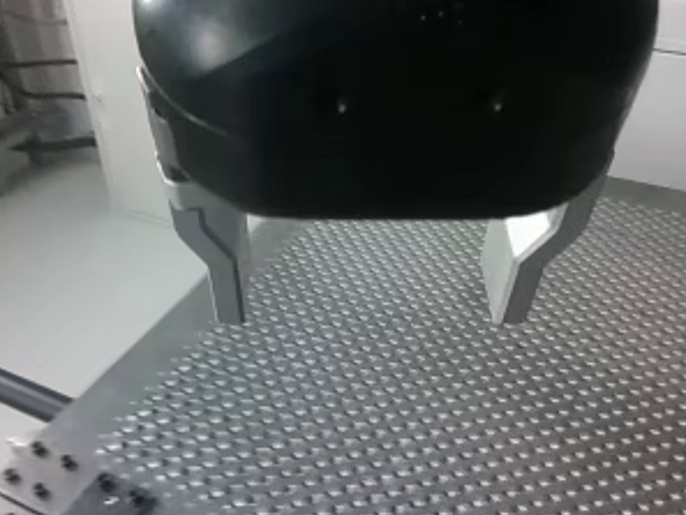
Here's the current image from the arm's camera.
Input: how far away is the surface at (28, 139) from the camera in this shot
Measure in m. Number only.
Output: 2.30
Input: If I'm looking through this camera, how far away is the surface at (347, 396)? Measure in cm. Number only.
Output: 61
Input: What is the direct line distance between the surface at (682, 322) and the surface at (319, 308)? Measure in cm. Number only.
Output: 35
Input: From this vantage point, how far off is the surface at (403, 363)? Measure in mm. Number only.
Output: 647
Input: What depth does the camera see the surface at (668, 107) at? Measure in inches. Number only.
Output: 43
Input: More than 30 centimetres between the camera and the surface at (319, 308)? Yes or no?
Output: yes
